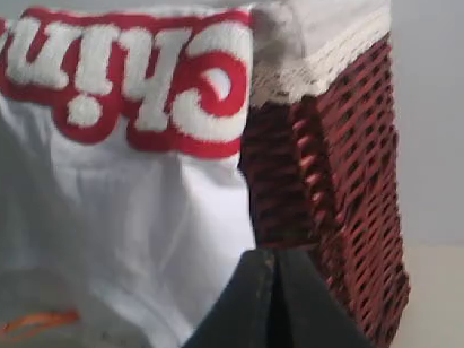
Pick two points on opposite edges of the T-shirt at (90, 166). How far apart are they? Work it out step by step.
Actual span ~ 22.2 cm
Endpoints: (90, 12), (91, 347)
Apparent span = sqrt((91 - 90)**2 + (347 - 12)**2) = 335 px
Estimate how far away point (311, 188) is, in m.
0.366
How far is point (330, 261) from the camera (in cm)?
39.0
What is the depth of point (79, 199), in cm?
33.1
